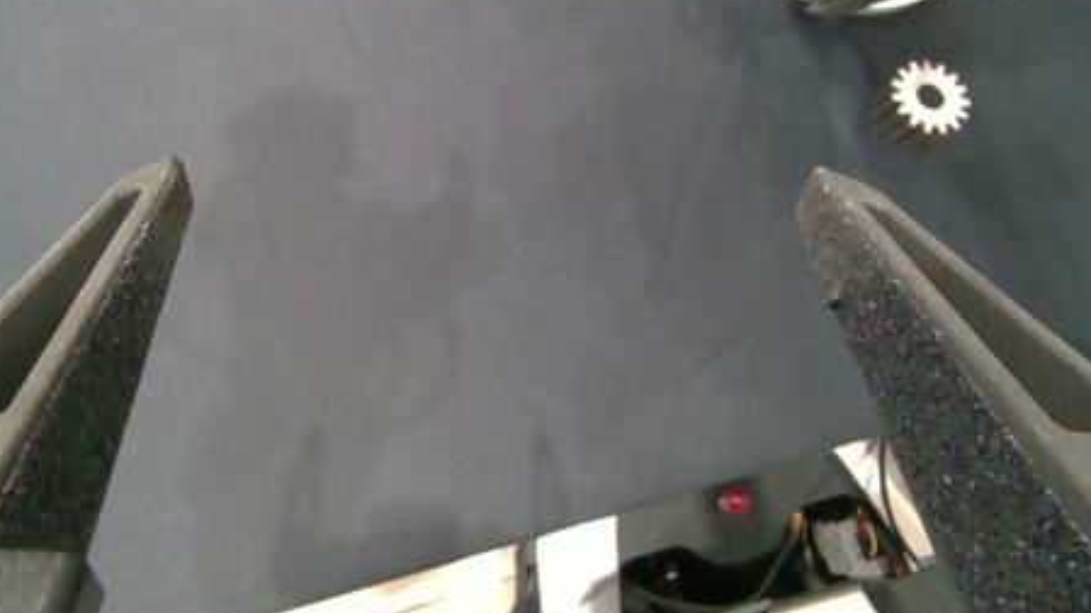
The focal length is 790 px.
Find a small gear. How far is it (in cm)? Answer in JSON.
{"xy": [924, 100], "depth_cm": 41.5}
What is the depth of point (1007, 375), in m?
0.083
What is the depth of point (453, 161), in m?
0.414
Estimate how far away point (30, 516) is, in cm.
7.4
